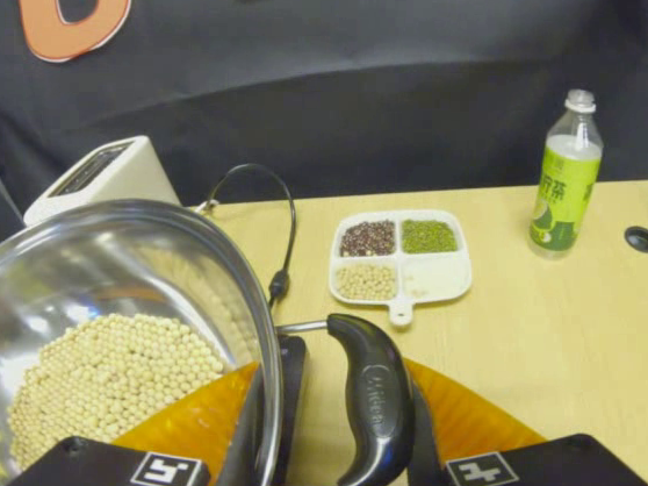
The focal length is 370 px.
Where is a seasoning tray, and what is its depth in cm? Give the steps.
Location: (431, 274)
Edges: (328, 271), (470, 266)
Apparent span = sqrt((470 - 328)^2 + (271 - 266)^2) = 142 px
Physical span ≈ 16.2 cm
Distance = focal length * physical span / apparent span = 370 * 16.2 / 142 = 42.2 cm
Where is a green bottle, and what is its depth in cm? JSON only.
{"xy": [576, 144], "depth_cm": 30.0}
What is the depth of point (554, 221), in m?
0.358
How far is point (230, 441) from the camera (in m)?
0.082
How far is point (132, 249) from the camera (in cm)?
22.1
